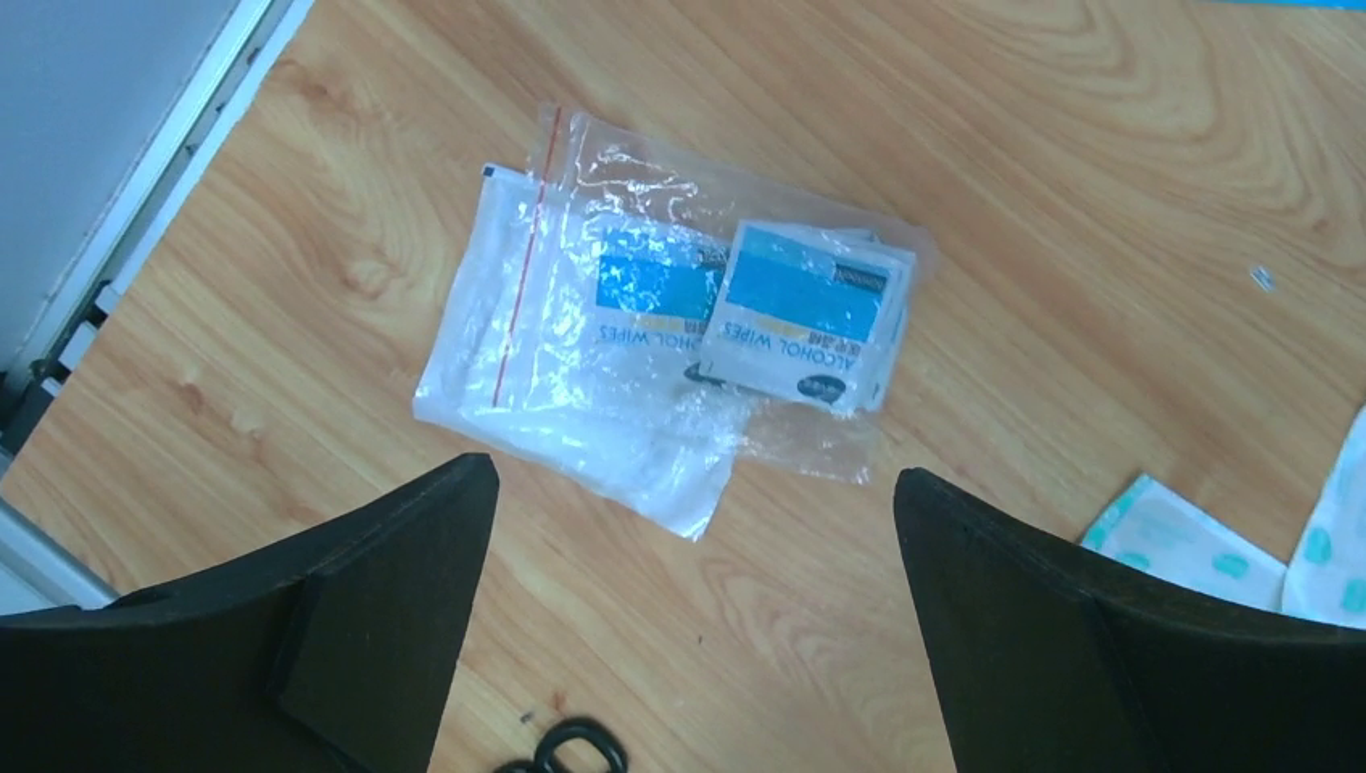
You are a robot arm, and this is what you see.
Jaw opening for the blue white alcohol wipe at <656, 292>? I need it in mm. 36 mm
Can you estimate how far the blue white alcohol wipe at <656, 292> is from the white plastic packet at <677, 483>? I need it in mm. 66 mm
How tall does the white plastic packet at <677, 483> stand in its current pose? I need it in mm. 17 mm
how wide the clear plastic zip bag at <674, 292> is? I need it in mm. 119 mm
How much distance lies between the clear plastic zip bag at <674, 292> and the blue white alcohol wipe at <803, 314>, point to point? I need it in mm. 39 mm
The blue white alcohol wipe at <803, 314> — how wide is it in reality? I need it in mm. 58 mm
